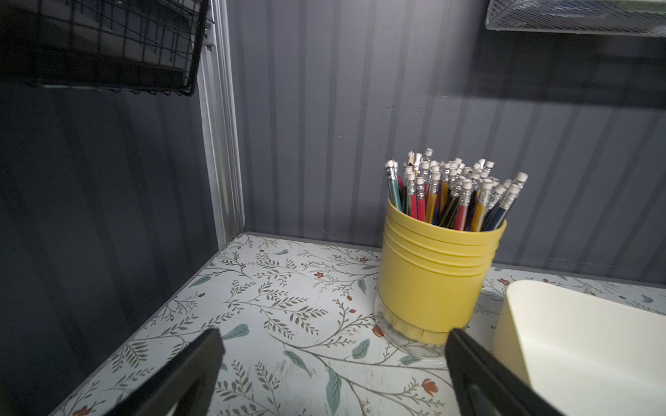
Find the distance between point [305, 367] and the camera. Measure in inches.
9.9 inches
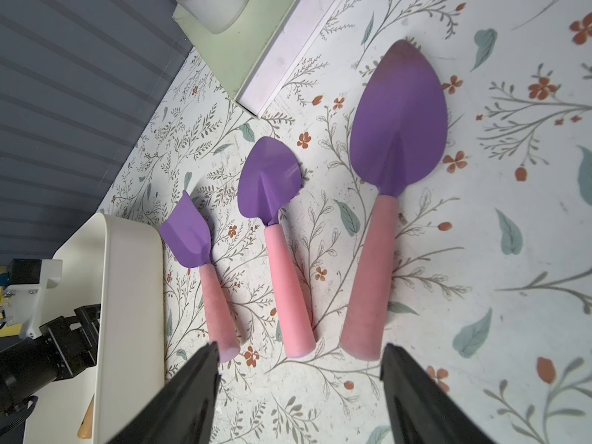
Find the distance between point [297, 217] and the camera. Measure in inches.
9.5 inches
